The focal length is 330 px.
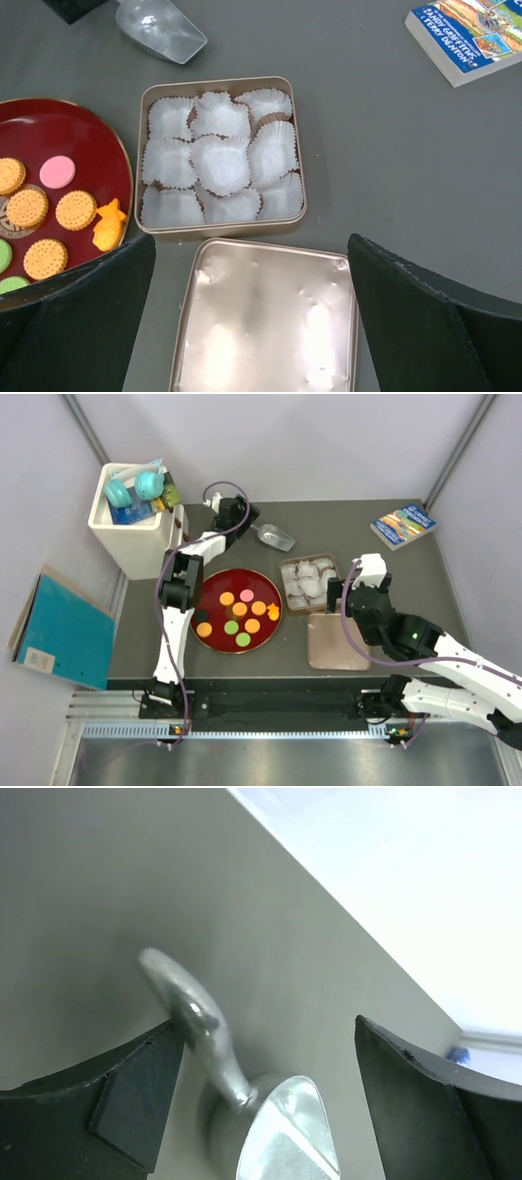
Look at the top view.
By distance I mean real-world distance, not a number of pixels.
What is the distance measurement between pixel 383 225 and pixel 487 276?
0.418ft

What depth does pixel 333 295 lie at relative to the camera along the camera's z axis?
1.198ft

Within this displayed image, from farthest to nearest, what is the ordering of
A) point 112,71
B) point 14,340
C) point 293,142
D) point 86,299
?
1. point 112,71
2. point 293,142
3. point 86,299
4. point 14,340

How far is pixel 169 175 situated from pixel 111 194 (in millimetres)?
77

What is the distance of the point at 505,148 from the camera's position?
424 millimetres

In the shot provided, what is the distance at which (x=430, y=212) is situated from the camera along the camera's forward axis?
39.6 centimetres

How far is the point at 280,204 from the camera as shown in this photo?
39.7 centimetres

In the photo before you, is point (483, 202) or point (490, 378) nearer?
point (490, 378)

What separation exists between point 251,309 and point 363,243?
0.259 metres

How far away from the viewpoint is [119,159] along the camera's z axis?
41.3cm

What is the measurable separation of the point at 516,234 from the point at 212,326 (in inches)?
14.73

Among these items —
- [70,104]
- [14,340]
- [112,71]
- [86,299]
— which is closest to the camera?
[14,340]

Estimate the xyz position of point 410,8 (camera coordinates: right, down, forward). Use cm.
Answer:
(23.4, -29.5, 50.8)

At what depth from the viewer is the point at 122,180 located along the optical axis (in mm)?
406

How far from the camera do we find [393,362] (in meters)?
0.102

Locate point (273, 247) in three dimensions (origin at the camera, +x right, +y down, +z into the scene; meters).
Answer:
(0.015, 0.061, 0.383)

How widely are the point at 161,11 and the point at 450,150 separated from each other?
0.456 metres

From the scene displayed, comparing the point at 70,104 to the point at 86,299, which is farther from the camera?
the point at 70,104

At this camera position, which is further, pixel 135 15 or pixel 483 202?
pixel 135 15

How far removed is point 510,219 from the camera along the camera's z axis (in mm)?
392

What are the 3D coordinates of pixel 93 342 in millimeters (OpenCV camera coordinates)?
(-48, 42, 92)

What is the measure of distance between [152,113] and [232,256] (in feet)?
0.676

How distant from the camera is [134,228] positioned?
0.393 metres
